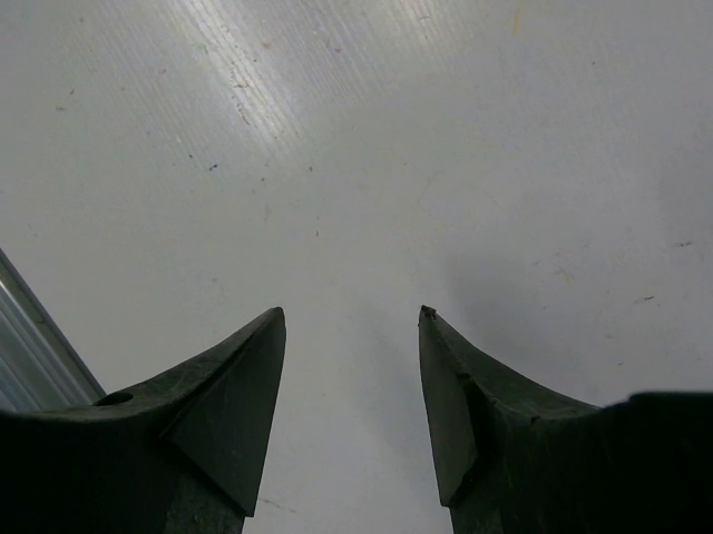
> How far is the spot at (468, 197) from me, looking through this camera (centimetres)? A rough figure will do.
Approximately 25 centimetres
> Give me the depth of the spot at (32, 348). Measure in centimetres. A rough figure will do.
Approximately 34 centimetres
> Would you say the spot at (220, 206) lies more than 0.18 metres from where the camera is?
Yes
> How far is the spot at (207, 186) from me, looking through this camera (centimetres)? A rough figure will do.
Approximately 28 centimetres
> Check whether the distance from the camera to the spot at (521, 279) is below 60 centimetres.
Yes
